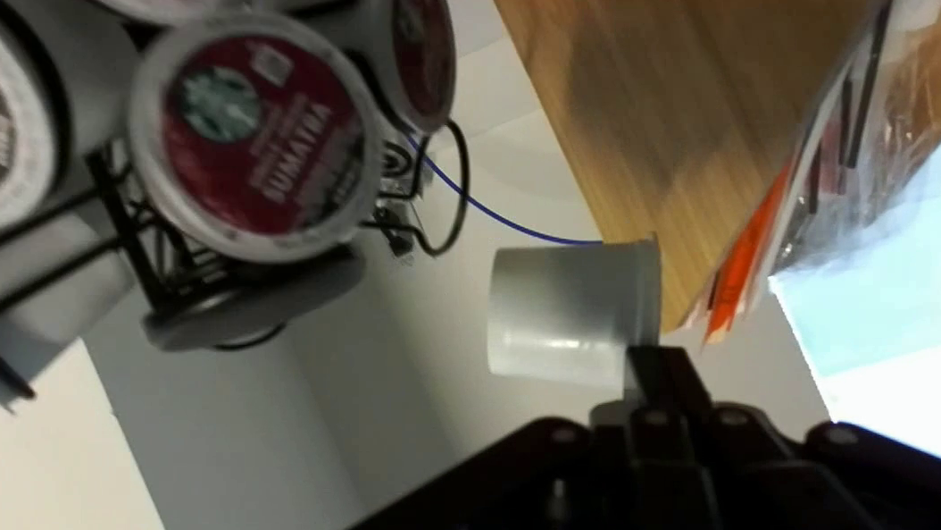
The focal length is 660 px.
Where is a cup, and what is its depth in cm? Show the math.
Pixel: (566, 313)
Opposite edges: (487, 310), (659, 321)
Apparent size = sqrt((659 - 487)**2 + (321 - 310)**2) = 172 px
True size ~ 4.8 cm
Distance from the camera = focal length * true size / apparent size = 660 * 4.8 / 172 = 18.4 cm
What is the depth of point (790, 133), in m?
0.217
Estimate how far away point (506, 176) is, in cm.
91.0
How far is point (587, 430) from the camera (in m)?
0.123
